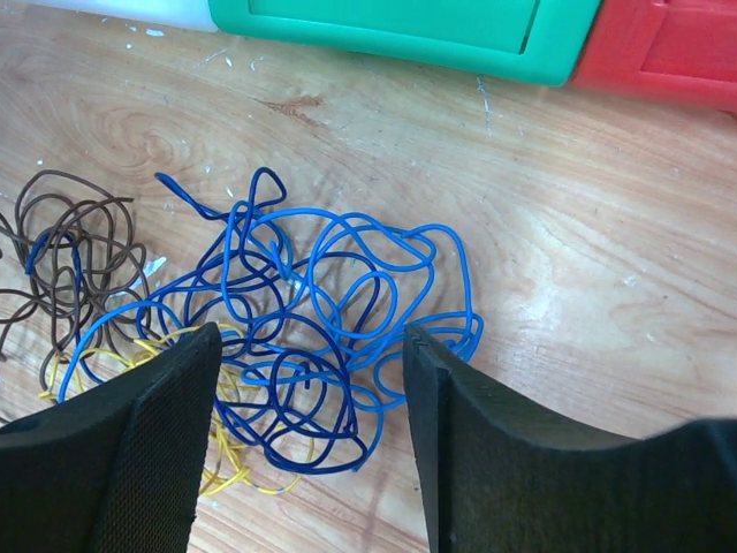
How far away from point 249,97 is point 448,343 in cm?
12.6

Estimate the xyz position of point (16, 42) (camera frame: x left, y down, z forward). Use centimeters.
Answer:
(16.4, -10.9, 21.6)

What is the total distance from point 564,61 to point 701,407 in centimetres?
12.4

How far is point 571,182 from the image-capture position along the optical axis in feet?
0.595

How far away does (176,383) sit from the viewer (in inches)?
3.98

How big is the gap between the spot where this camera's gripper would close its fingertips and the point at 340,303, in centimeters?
4.2

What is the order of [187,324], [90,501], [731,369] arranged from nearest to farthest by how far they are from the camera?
[90,501], [731,369], [187,324]

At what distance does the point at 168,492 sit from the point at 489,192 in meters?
0.143

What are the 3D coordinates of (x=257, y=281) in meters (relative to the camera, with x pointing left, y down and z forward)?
(0.045, 0.002, 0.198)

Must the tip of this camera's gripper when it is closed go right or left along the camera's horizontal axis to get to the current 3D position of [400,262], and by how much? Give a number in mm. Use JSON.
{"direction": "right", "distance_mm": 28}

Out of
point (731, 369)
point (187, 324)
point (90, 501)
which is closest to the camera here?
point (90, 501)

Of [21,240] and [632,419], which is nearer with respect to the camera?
[632,419]

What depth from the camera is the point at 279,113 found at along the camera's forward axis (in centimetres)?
19.7

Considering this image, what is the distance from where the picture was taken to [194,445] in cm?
11.5

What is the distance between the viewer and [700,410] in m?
0.175

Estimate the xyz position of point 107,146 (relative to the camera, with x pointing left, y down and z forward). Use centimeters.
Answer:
(11.5, -5.7, 20.9)

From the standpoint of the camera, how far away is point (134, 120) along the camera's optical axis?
0.207 metres

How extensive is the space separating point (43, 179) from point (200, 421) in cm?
16.2

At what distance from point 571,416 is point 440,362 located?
3.68 inches

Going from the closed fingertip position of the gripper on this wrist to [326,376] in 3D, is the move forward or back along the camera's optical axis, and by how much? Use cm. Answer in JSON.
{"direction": "forward", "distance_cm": 3.8}

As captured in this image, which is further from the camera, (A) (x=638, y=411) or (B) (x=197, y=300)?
(B) (x=197, y=300)

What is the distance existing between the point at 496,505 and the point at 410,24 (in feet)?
0.455

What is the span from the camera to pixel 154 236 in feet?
0.672

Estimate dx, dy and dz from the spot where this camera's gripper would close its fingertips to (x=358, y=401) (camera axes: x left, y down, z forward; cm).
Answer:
(-1.3, 2.9, 4.3)

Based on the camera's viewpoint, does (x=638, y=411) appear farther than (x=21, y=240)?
No

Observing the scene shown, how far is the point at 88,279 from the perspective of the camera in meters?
0.207

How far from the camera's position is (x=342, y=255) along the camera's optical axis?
18.2cm
